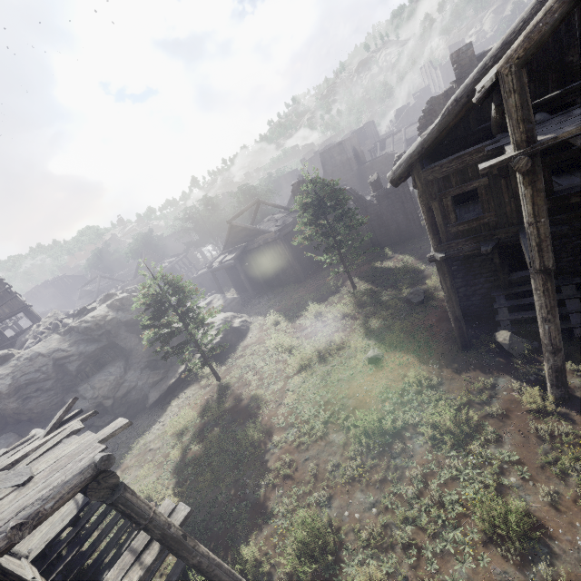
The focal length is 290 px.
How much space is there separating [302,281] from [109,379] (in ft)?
56.0

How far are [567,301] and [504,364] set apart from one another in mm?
3352

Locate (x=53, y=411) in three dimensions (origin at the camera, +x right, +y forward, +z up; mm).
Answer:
(-15131, 18516, -7724)

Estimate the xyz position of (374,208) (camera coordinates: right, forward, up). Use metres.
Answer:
(7.39, 25.58, 7.23)

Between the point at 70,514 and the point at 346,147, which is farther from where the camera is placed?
the point at 346,147

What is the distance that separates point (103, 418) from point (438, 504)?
729 inches

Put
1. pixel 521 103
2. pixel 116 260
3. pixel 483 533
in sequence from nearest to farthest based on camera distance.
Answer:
pixel 521 103 → pixel 483 533 → pixel 116 260

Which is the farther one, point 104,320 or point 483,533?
point 104,320

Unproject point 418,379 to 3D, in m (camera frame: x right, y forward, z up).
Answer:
(5.03, 11.38, -3.50)

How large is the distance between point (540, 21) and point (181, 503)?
1247 cm

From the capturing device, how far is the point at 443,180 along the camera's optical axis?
9.16 metres

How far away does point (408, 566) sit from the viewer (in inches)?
264

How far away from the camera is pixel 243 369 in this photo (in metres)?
17.8

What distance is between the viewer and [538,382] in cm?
927

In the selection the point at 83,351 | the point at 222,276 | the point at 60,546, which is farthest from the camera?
the point at 222,276

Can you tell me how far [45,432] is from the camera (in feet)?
25.2

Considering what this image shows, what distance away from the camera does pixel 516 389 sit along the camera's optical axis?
930cm

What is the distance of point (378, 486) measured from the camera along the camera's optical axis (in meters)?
8.55

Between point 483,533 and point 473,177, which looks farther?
point 473,177

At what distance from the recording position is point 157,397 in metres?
18.3

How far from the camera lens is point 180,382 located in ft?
64.5

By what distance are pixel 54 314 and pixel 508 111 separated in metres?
31.5

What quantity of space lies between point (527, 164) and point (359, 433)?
30.3 feet
